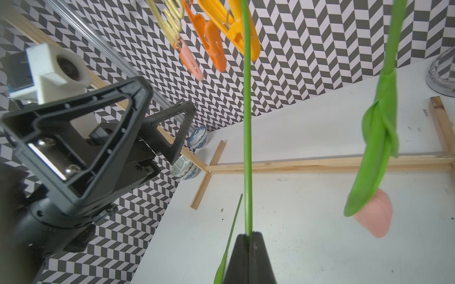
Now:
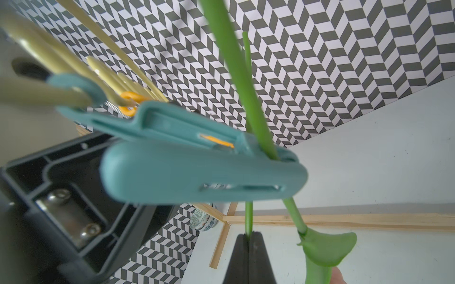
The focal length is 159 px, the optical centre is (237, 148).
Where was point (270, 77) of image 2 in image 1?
[270, 33]
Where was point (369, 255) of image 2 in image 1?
[329, 189]
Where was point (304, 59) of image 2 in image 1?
[306, 20]
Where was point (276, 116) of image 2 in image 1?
[268, 77]
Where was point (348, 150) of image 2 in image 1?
[326, 115]
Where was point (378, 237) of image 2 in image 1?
[337, 177]
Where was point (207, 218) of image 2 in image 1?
[190, 167]
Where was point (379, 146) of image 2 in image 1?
[350, 112]
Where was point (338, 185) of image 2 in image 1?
[313, 141]
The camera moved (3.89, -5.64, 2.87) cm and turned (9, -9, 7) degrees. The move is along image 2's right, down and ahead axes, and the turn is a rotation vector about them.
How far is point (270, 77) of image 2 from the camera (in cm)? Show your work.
In image 1: (270, 33)
Lens distortion: small, but non-square pixels can throw off triangulation
Depth ≈ 42.2 cm
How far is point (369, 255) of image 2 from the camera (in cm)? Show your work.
In image 1: (329, 189)
Lens distortion: small, but non-square pixels can throw off triangulation
Depth ≈ 25.0 cm
